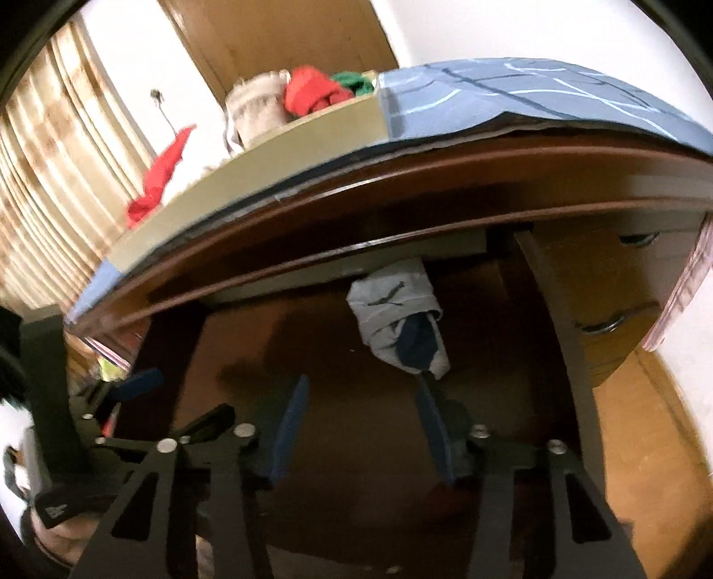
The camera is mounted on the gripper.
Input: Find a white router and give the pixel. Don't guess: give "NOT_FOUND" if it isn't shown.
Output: NOT_FOUND
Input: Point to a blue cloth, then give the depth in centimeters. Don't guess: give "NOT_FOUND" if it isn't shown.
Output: x=512, y=93, 13 cm
